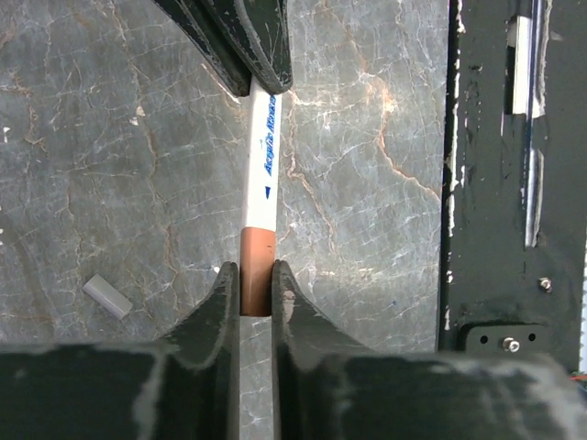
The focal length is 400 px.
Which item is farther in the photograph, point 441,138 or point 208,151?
point 441,138

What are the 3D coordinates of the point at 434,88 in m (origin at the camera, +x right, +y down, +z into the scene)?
(0.098, -0.093, 0.286)

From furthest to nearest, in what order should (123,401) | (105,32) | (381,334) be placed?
(381,334)
(105,32)
(123,401)

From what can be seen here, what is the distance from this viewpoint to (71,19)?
0.743ft

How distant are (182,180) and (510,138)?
0.783ft

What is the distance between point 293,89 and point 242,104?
3.5 centimetres

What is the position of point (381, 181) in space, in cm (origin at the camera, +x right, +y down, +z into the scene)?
(6.0, -2.6, 28.0)

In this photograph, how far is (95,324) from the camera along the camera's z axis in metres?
0.240

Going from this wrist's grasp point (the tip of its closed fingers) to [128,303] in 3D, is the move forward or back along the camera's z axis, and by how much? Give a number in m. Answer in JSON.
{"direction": "forward", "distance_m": 0.091}

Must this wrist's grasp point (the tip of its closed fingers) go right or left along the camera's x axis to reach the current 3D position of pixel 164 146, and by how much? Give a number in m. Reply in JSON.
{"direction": "left", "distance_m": 0.068}

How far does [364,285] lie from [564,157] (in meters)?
0.181

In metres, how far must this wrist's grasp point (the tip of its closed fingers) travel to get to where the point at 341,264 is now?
0.137

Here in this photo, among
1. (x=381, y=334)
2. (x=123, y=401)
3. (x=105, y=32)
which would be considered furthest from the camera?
(x=381, y=334)

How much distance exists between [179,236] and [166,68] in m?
0.106

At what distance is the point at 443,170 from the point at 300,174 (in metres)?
0.106

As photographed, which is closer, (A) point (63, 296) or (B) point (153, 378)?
(B) point (153, 378)

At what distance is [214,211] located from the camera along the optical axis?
25.4 centimetres

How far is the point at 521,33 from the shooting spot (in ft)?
0.981

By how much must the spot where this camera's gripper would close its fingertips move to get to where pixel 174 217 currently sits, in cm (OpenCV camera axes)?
(-6.2, -2.0, 9.9)

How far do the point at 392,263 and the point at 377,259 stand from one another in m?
0.011

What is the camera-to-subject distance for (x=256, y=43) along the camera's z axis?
0.416ft

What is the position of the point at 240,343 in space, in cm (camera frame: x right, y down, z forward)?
(-1.0, 2.4, 7.7)

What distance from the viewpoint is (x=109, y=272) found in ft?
0.788

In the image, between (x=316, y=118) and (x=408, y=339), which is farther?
(x=408, y=339)

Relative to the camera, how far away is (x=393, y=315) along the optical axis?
28.9 centimetres

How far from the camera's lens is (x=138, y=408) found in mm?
31

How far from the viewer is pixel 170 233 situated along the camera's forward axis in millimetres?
248
